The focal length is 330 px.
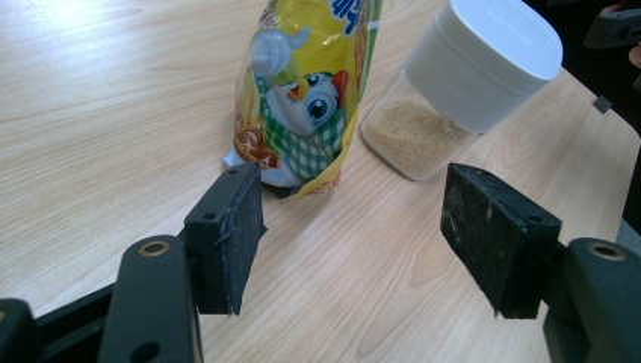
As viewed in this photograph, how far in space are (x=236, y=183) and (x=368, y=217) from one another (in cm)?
15.1

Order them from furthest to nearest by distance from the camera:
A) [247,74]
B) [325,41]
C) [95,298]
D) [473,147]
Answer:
[473,147], [247,74], [325,41], [95,298]

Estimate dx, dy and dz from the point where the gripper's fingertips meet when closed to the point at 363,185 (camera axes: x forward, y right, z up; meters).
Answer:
(0.130, 0.022, -0.001)

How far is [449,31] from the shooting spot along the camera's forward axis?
0.18m

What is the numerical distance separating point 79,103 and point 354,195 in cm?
18.2

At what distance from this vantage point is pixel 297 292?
0.18 meters

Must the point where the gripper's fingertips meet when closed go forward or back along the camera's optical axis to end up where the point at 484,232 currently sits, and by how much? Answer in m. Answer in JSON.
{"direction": "back", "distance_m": 0.027}

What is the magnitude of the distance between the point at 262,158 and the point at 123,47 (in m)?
0.14

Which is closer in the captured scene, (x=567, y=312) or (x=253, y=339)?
(x=567, y=312)

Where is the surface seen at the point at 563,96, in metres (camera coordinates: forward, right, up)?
(0.440, 0.328, 0.116)

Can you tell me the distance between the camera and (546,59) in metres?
0.19

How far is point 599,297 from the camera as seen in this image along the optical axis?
0.05 m

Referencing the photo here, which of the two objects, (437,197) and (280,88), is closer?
(280,88)

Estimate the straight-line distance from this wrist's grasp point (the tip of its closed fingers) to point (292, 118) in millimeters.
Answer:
66

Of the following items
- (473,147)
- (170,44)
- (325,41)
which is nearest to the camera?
(325,41)

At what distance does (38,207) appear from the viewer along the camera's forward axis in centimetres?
16.1

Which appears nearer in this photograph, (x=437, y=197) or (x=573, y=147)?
(x=437, y=197)

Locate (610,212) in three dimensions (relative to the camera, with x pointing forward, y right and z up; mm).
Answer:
(338, 301, -32)

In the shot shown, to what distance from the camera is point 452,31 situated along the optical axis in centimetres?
17.9

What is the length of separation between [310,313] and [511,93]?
0.17m

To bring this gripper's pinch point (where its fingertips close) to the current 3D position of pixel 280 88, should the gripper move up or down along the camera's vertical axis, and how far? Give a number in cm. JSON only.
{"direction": "up", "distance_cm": 4.7}

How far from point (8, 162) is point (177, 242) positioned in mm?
162

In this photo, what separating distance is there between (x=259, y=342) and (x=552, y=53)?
9.19 inches

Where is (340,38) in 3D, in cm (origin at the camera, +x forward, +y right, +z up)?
(14.5, 0.9, 6.3)

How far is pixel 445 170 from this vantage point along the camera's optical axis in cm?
28.2

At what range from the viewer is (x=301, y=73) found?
0.15 meters

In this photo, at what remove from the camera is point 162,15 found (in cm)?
25.6
